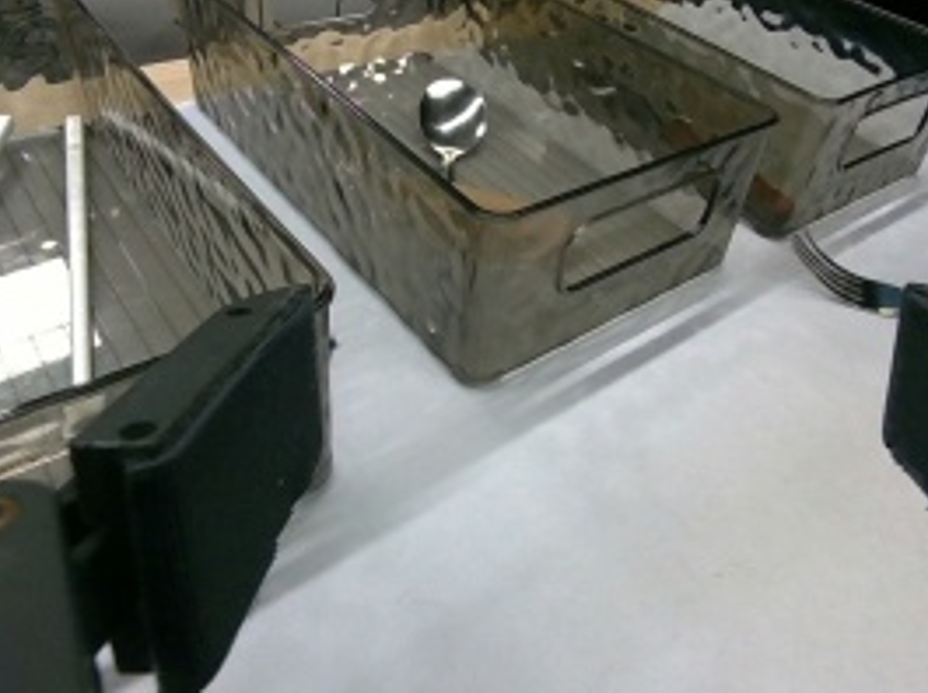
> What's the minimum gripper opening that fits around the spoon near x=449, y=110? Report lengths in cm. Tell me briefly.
Roughly 3.1 centimetres.
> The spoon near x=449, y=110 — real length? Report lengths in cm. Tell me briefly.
Roughly 4.4 centimetres at its longest.
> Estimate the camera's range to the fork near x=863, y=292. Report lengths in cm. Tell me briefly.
34.9 centimetres.
